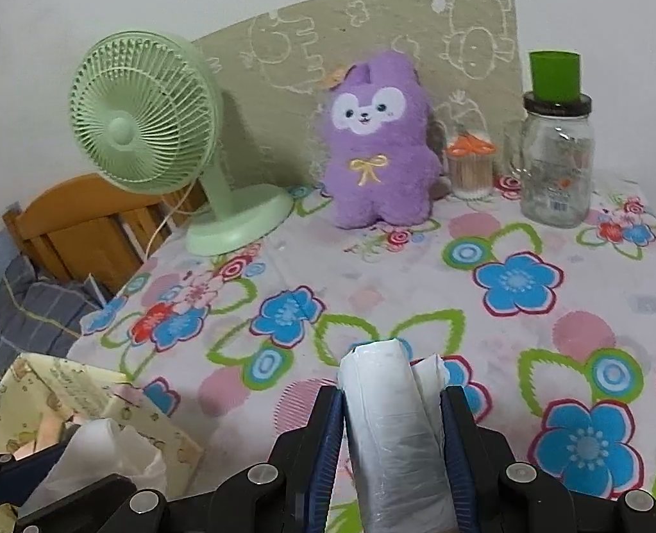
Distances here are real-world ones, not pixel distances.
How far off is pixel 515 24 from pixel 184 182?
1.483 ft

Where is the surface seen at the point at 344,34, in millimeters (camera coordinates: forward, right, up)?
(469, 11, 314)

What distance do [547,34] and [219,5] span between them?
0.458 m

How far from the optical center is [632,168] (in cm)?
41.7

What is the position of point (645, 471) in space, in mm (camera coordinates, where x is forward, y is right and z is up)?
(159, 192, -125)

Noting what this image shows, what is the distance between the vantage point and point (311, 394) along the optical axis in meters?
0.294

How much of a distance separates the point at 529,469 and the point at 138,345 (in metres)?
0.441

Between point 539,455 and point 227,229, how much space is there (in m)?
0.463

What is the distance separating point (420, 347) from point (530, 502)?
0.809ft

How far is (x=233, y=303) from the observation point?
427mm

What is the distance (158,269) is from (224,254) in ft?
0.393

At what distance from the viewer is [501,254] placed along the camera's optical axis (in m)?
0.366

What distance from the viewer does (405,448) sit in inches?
3.88

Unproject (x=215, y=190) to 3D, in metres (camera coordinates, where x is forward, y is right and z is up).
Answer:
(0.548, -0.164, 0.109)

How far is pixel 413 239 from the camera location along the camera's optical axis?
0.428m

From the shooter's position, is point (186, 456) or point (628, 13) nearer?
point (186, 456)

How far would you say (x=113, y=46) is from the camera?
0.341m

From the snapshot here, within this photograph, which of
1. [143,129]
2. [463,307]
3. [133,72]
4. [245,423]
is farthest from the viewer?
[143,129]

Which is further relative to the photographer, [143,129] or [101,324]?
[101,324]

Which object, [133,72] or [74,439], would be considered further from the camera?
[133,72]

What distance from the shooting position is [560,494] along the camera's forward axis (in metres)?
0.059

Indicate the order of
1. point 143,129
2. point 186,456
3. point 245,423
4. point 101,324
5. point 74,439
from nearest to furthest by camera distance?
point 74,439 < point 186,456 < point 245,423 < point 143,129 < point 101,324

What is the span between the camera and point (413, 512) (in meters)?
0.087
